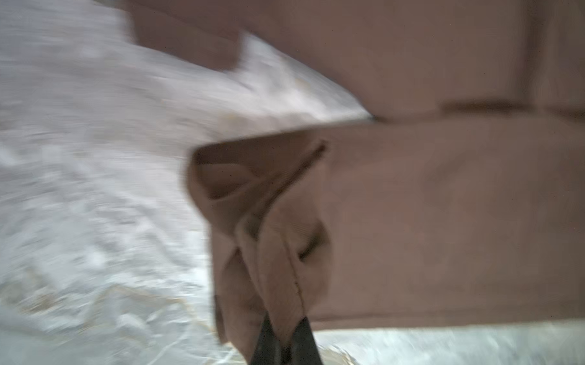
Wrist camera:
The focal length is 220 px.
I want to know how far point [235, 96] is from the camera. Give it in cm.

about 19.8 cm

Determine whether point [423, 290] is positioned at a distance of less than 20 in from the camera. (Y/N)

Y

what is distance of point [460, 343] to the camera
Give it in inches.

about 10.7 in

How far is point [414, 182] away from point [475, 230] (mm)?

about 97 mm

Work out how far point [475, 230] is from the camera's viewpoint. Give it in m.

about 0.233 m

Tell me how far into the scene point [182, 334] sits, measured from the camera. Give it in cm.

about 21.8 cm

